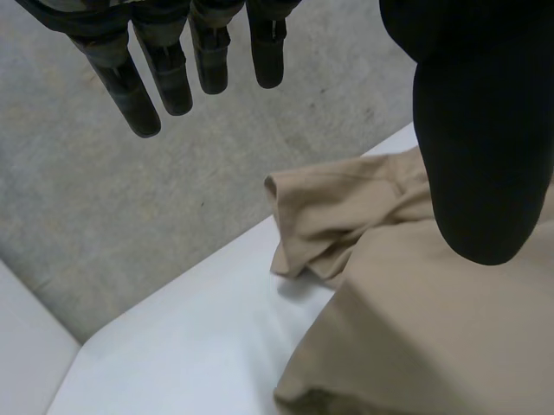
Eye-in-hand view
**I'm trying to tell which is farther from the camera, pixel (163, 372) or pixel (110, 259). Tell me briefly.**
The farther one is pixel (110, 259).

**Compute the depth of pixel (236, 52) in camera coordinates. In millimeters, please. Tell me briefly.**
I'd estimate 666mm.

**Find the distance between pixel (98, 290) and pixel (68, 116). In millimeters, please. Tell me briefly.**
About 338mm apart.

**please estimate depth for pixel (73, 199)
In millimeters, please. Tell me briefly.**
635mm or so.

